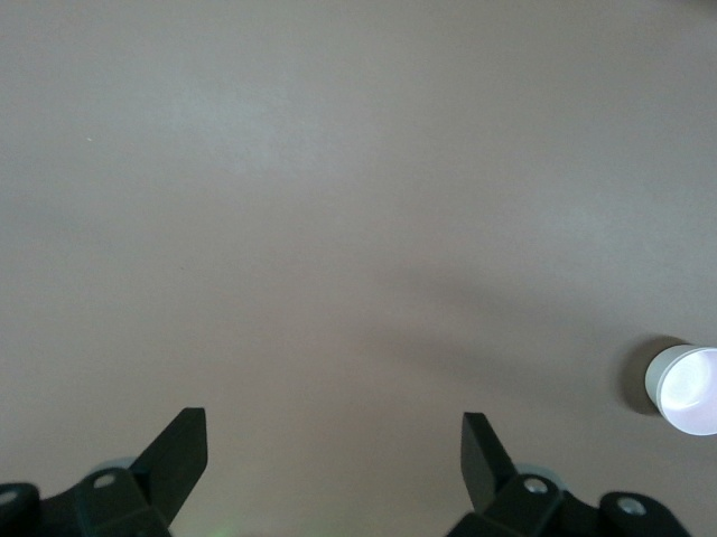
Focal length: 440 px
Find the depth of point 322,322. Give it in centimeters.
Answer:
60.8cm
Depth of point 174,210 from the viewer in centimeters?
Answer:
58.8cm
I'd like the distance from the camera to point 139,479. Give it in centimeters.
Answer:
11.6cm
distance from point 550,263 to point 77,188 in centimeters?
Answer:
65.2cm
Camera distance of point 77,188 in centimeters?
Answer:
58.5cm
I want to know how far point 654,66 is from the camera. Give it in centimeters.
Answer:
55.1cm
